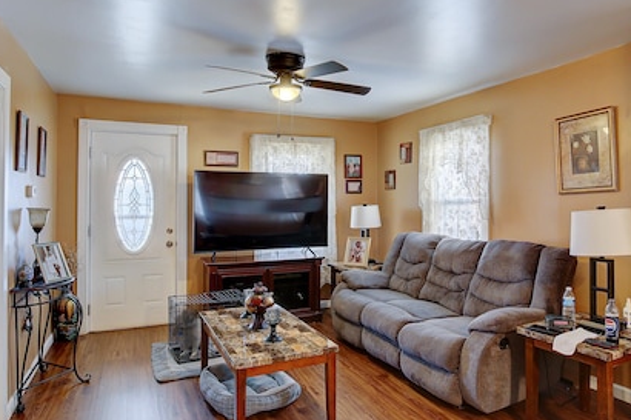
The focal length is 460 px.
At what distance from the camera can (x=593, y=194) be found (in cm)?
316

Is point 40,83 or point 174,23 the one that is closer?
point 174,23

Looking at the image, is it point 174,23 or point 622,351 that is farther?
point 174,23

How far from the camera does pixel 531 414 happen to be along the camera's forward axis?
265cm

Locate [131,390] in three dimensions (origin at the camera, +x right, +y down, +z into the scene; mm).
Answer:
(-1334, 1326, 3615)

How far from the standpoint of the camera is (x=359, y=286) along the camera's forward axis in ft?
15.2

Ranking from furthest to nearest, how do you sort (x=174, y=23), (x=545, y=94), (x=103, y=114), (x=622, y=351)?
(x=103, y=114)
(x=545, y=94)
(x=174, y=23)
(x=622, y=351)

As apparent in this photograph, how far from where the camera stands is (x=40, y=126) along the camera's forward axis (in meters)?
4.15

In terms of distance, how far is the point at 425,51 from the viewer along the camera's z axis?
3274 mm

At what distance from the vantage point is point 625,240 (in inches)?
92.4

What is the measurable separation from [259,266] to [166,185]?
4.58ft

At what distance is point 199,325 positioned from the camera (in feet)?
13.9

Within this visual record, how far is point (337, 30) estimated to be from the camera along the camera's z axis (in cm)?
293

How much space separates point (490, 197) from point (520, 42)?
5.24ft

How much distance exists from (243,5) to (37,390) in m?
3.13

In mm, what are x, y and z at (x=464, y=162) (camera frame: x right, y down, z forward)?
(1514, -486, 4468)

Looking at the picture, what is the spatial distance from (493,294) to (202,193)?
3218 mm

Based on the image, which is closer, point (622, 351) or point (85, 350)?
point (622, 351)

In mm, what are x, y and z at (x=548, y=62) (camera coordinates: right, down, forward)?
(1842, -1169, 3373)

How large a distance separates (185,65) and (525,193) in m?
3.05

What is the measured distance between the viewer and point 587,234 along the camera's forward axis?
8.03 feet

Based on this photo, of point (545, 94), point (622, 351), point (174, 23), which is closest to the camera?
point (622, 351)

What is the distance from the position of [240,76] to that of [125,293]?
9.08 ft
